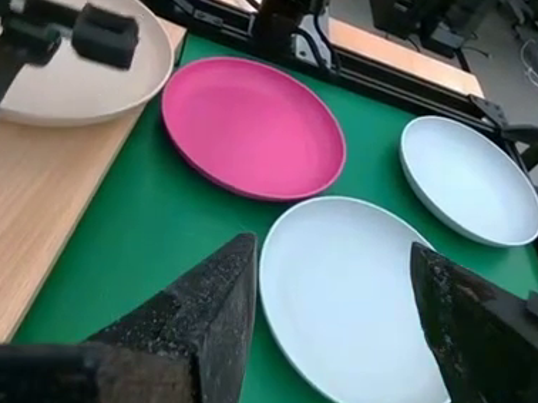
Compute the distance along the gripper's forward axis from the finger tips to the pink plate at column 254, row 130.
36.4 centimetres
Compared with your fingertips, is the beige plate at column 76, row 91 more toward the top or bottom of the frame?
Top
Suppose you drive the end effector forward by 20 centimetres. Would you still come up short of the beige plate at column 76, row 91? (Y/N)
Y
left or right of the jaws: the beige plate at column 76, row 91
Left
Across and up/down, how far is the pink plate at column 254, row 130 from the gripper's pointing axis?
Left by 4.2 centimetres, then down by 7.1 centimetres
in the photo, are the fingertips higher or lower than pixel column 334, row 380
Higher
